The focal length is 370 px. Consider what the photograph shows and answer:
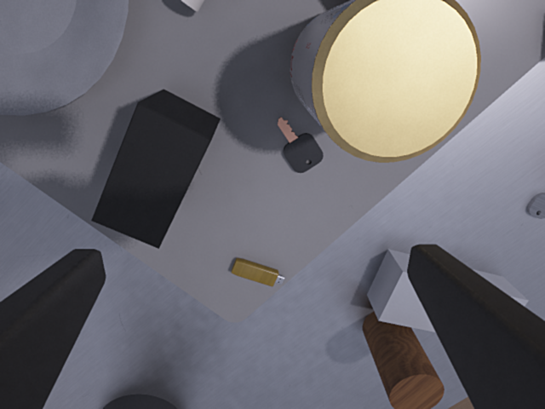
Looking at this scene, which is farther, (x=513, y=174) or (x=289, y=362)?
(x=289, y=362)

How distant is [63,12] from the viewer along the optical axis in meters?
0.23

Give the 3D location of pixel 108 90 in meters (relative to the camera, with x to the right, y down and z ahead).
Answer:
(-0.114, -0.079, 0.257)

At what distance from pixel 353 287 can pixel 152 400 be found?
0.23 m

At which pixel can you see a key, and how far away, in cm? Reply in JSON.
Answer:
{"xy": [300, 148], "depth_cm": 27.7}

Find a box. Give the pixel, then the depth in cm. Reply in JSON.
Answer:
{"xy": [155, 167], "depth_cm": 21.3}

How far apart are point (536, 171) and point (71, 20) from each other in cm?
35.8

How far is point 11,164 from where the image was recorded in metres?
0.27

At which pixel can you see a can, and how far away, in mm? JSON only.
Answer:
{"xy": [387, 74], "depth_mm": 156}

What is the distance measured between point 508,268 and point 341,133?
26.7 cm

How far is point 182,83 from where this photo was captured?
25.8 cm

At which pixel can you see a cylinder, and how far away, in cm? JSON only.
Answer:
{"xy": [402, 365], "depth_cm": 28.8}

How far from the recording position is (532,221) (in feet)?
1.04

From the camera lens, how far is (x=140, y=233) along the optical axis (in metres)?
0.23

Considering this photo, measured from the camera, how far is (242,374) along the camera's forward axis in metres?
0.37

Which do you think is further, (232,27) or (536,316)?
(232,27)

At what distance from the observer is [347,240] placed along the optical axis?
316 millimetres

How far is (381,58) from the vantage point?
0.503 ft

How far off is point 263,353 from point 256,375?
1.18 inches

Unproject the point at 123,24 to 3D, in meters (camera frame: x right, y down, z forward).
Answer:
(-0.089, -0.108, 0.222)

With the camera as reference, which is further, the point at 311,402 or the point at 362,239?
the point at 311,402

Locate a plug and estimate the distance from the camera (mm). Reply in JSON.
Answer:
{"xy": [256, 272], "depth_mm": 313}
